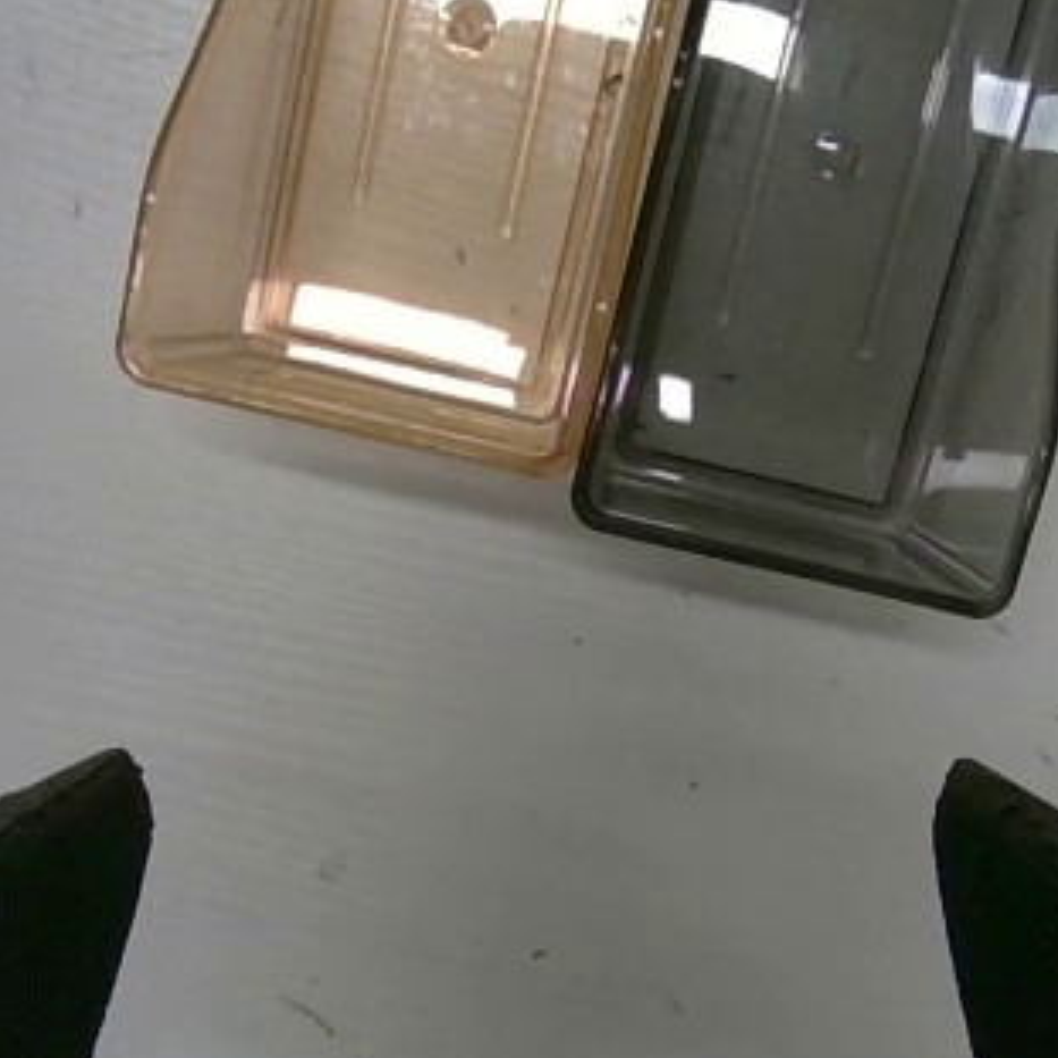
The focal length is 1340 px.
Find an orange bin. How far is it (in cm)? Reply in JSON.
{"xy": [426, 110], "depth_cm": 27.7}
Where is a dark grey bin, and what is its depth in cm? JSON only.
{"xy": [865, 182], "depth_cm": 28.2}
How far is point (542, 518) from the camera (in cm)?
29.8
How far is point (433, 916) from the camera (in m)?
0.32
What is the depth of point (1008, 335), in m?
0.26
